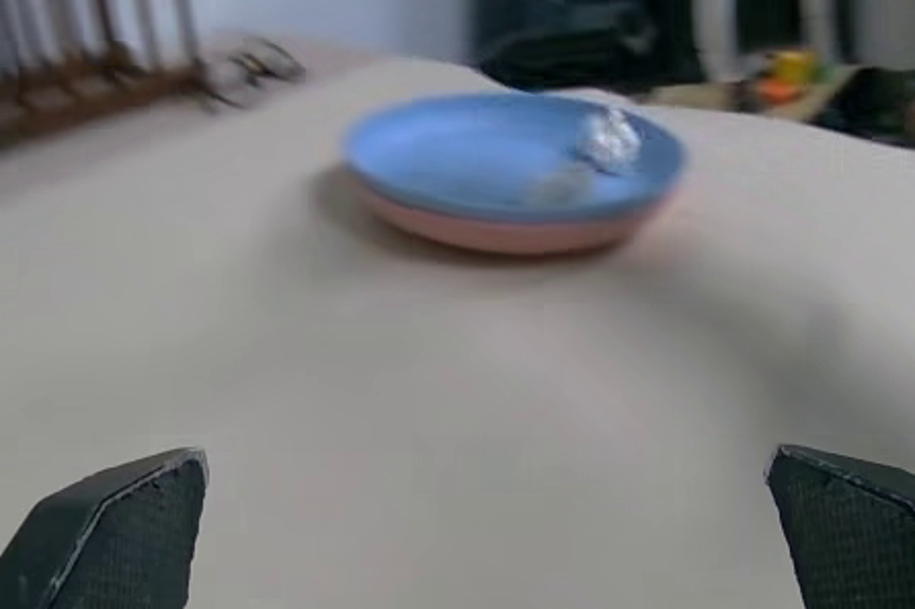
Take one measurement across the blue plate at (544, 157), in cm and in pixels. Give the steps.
Real span ~ 18.8 cm
Edge pixels: (347, 157), (684, 157)
Span in the image = 684 - 347 = 337 px
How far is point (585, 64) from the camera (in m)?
0.340
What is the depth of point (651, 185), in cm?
45.0
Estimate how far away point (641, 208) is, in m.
0.401
